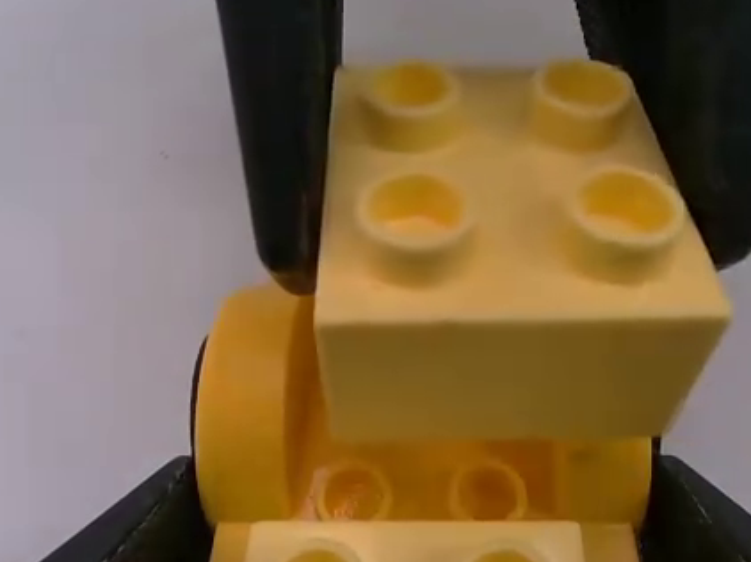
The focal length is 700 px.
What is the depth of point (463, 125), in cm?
6.8
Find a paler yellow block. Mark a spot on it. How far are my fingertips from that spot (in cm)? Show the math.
Where the fingertips would meet: pixel (417, 498), depth ≈ 9.5 cm
Paler yellow block: pixel (518, 283), depth ≈ 5.7 cm
Ahead = object depth - fingertip depth = 5.7 - 9.5 = -3.8 cm
Right of the fingertips ≈ 0.8 cm
Down from the fingertips ≈ -3.1 cm
Straight-line distance = √(ahead² + right² + down²) = √((-3.8)² + 0.8² + (-3.1)²) = 5.0 cm
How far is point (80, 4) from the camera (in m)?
0.210
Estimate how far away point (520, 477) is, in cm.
8.1
